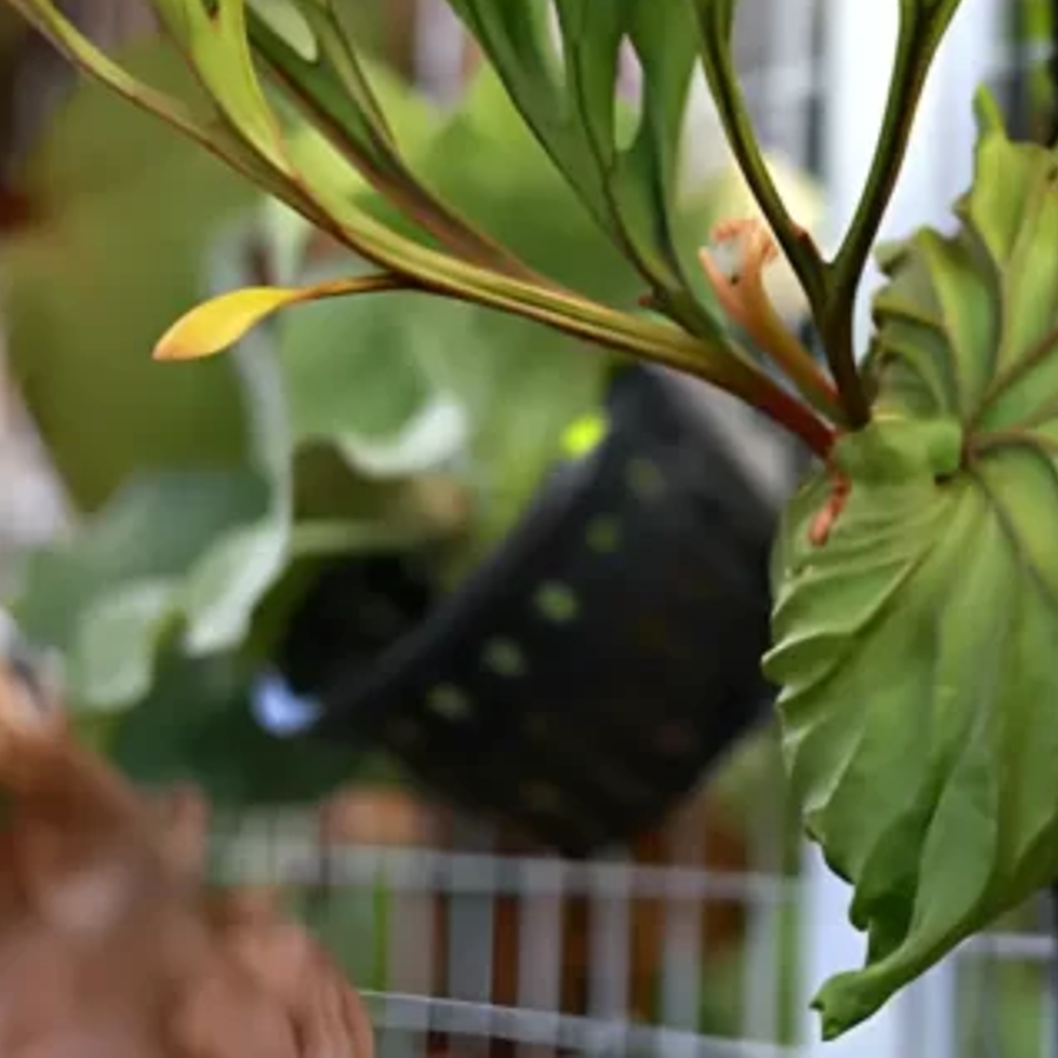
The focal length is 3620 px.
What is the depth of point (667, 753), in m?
0.819
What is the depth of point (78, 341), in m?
0.917
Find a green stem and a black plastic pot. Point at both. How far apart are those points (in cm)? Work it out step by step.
Green stem: pixel (520, 294), depth ≈ 57.4 cm
Black plastic pot: pixel (567, 637), depth ≈ 78.8 cm
Offset across the image ≈ 7.4 cm
Depth offset = 78.8 - 57.4 = 21.4 cm
Straight-line distance = sqrt(offset across the image^2 + depth offset^2) = sqrt(7.4^2 + 21.4^2) = 22.6 cm
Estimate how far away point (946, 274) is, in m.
0.588
